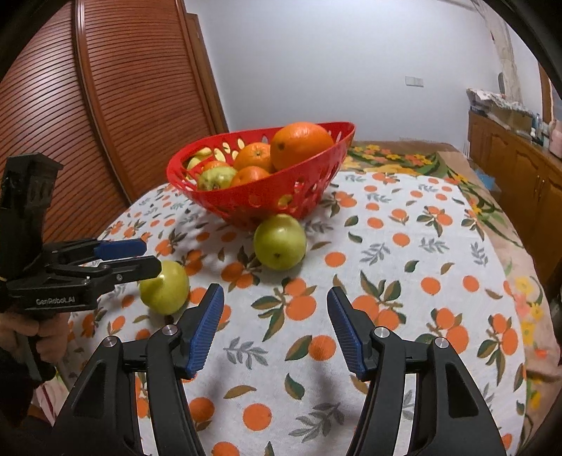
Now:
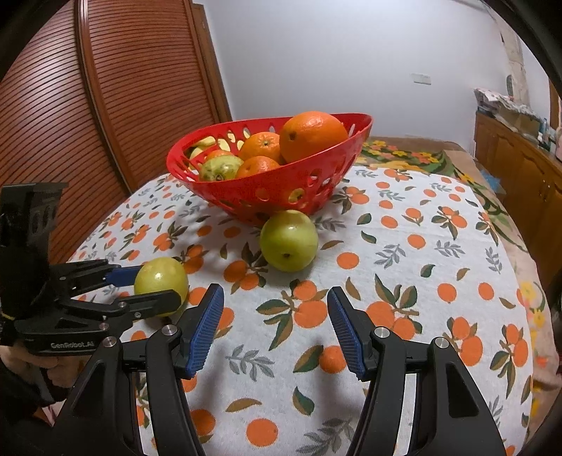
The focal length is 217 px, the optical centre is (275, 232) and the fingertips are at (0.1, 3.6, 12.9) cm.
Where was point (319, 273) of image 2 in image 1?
[308, 271]
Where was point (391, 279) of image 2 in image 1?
[375, 275]
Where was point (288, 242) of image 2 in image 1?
[279, 243]
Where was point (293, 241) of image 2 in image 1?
[283, 242]
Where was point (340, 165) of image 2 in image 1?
[325, 172]
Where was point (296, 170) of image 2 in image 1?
[285, 177]
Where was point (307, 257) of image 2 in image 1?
[296, 256]
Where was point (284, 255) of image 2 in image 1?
[275, 255]
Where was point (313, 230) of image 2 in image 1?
[302, 232]
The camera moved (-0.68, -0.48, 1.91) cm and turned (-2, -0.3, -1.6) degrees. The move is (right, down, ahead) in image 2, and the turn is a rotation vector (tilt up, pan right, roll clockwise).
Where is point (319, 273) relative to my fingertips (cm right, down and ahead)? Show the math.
Same point in image 1: (308, 271)
Lens distortion: small
Corrected for the turn = (308, 271) rotated by (2, 0.3, 1.6) degrees = (308, 264)
Parallax in x = 308 - 319 = -11 px
Pixels from centre = 308 - 275 = 33 px
Depth = (focal length · move right - pixels from centre · move ahead) / parallax = (217 · (-0.68) - 33 · 1.91) / (-11) = (-147.56 - 63.03) / (-11) = -210.59 / (-11) = 19.1 cm
Right of the camera = (x - centre x) · depth / focal length = (319 - 275) · 19.1 / 217 = 3.9 cm
Down from the camera = (y - centre y) · depth / focal length = (273 - 232) · 19.1 / 217 = 3.6 cm
Offset = (right, down, depth) - fingertips = (3.9, 3.6, 19.1) - (0.1, 3.6, 12.9) = (3.8, 0.0, 6.2) cm
If I closed now, would that point be between the fingertips? no
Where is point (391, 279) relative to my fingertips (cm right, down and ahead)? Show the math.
Same point in image 1: (375, 275)
Lens distortion: too large to triangulate
Estimated depth ≈ 16.5 cm
Right of the camera ≈ 10.0 cm
Down from the camera ≈ 4.0 cm
Offset = (right, down, depth) - fingertips = (10.0, 4.0, 16.5) - (0.1, 3.6, 12.9) = (9.9, 0.4, 3.6) cm
If I closed now, would that point be between the fingertips? no
